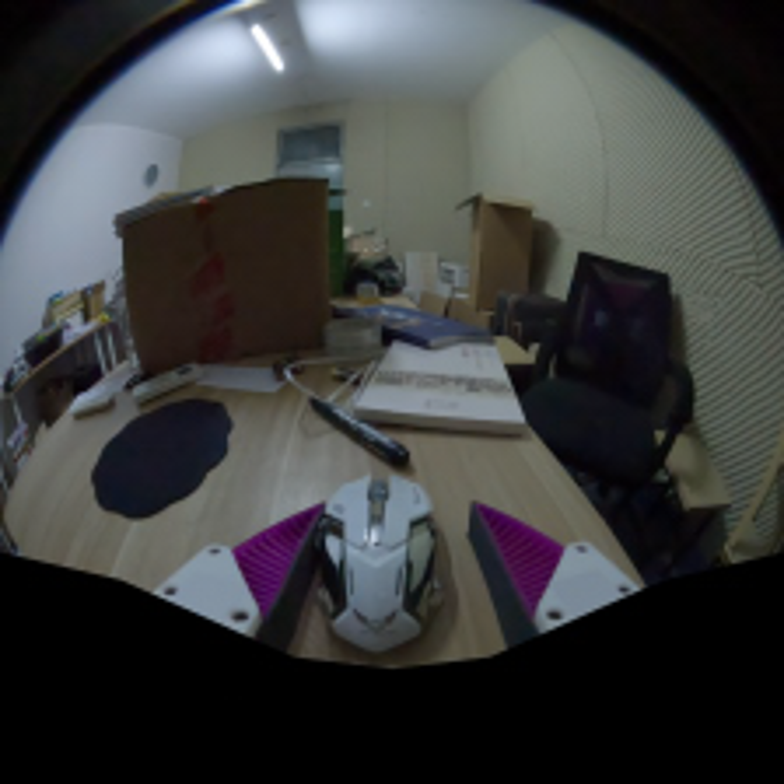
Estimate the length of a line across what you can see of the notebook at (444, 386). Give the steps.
Actual span ~ 17.4 cm
Endpoints: (370, 384), (513, 389)
Span in the image = sqrt((513 - 370)**2 + (389 - 384)**2) = 143 px
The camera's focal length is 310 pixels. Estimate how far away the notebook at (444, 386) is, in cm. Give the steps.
Depth = focal length * actual span / span in the image = 310 * 17.4 / 143 = 37.7 cm
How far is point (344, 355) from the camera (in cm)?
47.3
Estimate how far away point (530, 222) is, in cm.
166.5
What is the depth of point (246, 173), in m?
2.828
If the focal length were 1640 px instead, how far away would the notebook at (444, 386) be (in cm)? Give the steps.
Depth = focal length * actual span / span in the image = 1640 * 17.4 / 143 = 199.6 cm
